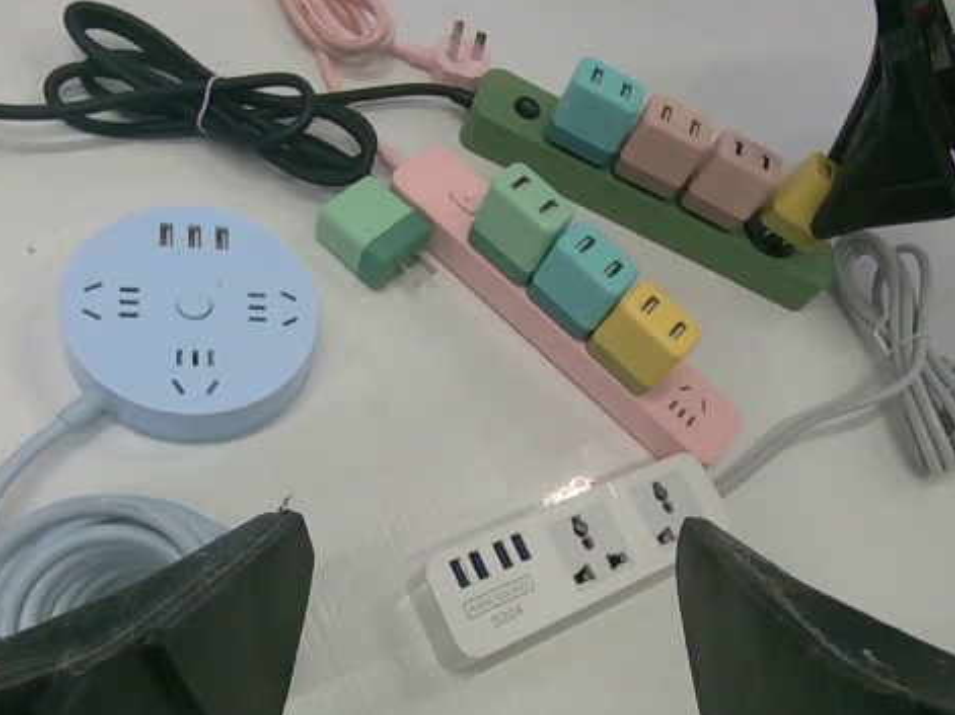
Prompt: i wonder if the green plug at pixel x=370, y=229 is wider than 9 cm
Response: no

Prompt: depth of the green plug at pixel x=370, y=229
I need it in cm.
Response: That's 40 cm.

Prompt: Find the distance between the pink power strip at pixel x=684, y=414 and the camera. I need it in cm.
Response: About 42 cm from the camera.

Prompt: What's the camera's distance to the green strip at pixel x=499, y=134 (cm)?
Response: About 46 cm from the camera.

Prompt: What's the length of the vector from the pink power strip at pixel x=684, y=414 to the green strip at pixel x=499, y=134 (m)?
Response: Just about 0.20 m.

